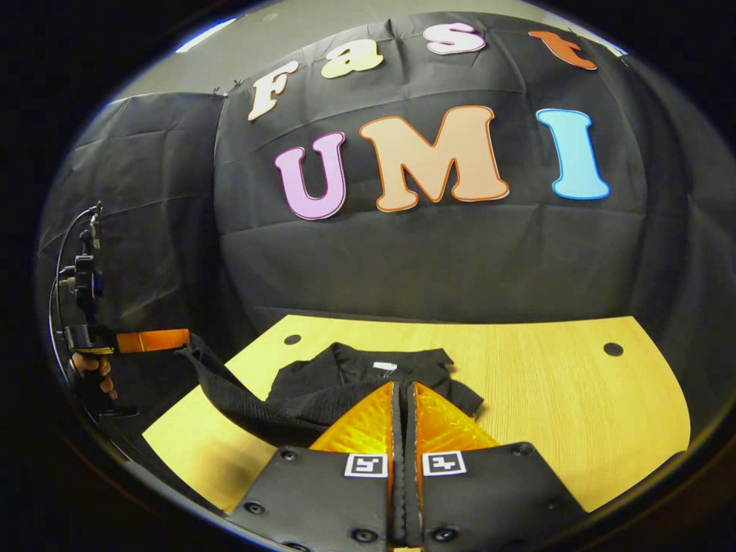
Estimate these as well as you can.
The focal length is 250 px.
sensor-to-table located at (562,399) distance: 27.5 cm.
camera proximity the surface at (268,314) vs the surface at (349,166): The surface at (349,166).
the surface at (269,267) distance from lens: 97.3 cm.
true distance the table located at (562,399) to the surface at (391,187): 67.5 cm.
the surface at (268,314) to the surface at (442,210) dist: 87.1 cm.
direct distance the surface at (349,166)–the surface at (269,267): 54.9 cm.
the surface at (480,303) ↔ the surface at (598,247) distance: 38.8 cm.
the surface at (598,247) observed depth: 44.1 cm.
